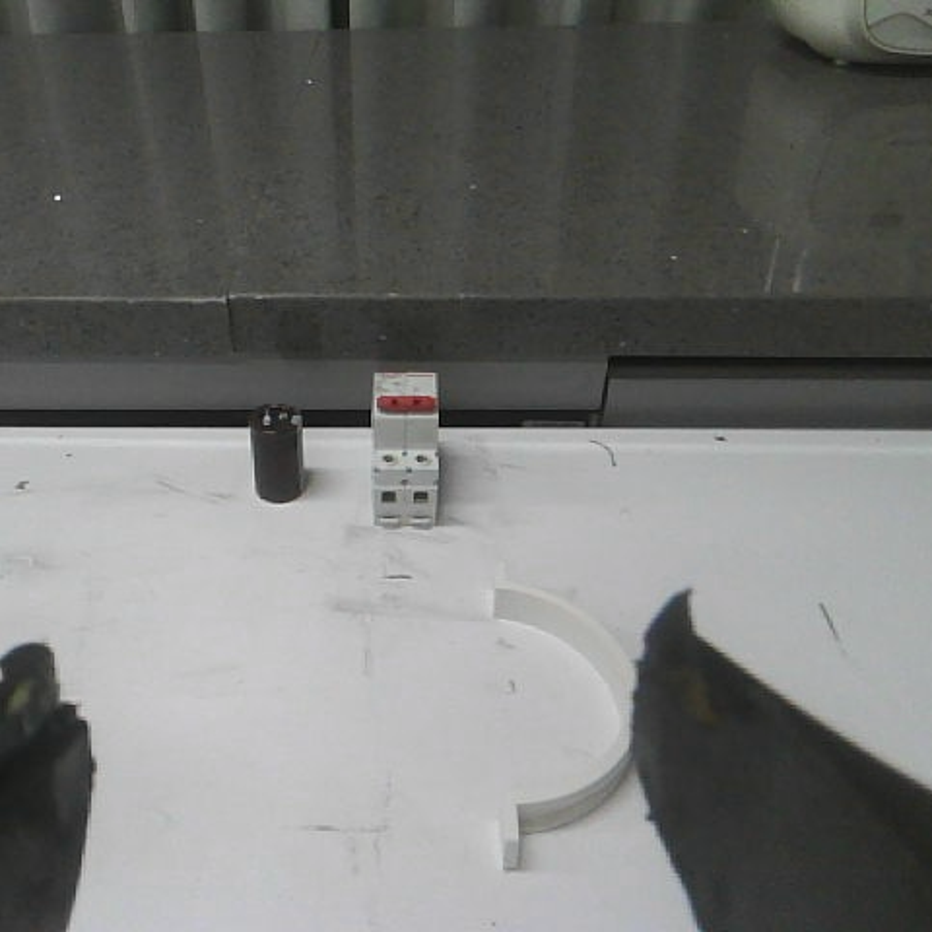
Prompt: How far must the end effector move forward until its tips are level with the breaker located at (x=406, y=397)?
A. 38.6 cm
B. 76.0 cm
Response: A

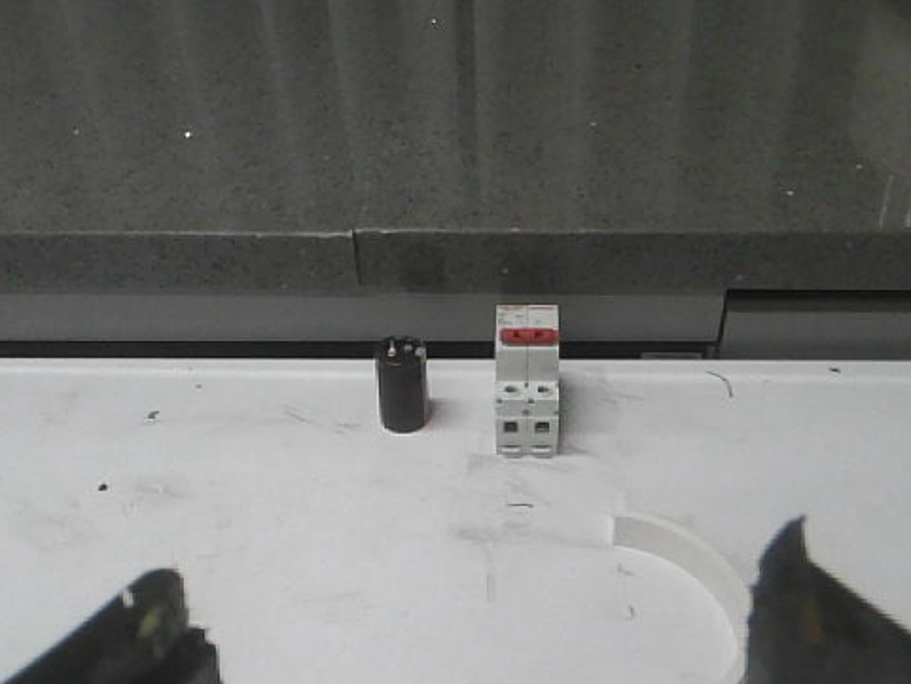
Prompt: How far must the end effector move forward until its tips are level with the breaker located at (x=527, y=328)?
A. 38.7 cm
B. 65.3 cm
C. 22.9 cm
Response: A

